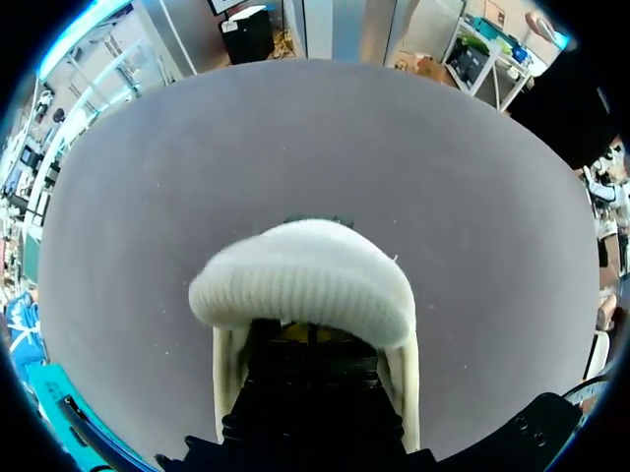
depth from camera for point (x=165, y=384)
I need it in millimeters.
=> The depth is 124 mm.
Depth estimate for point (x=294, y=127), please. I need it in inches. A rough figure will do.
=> The camera is 7 in from point (x=294, y=127).
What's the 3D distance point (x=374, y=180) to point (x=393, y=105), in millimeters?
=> Estimated: 109 mm.
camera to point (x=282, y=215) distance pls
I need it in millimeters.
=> Somewhere near 155 mm.
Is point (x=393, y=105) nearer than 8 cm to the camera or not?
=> nope
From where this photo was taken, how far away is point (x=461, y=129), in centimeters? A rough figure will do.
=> About 17 cm.
